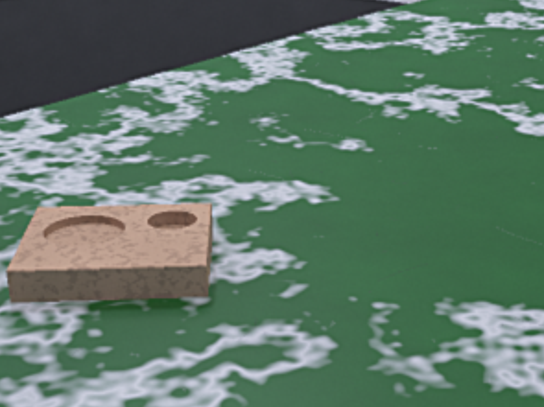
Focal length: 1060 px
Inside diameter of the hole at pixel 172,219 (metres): 0.020
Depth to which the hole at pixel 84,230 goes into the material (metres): 0.004
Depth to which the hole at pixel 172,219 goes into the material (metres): 0.006
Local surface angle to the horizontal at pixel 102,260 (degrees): 2
